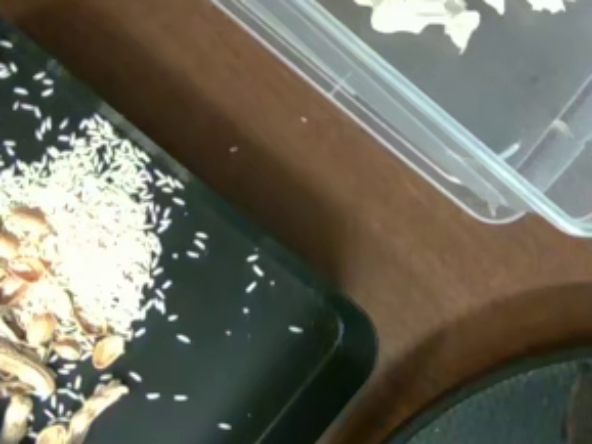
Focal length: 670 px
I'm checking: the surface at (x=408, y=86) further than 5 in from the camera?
yes
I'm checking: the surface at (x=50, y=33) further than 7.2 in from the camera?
yes
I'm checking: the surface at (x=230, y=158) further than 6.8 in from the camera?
yes
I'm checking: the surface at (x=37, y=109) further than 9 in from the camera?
yes
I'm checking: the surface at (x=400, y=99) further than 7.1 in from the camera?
yes
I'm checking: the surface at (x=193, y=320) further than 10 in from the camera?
yes
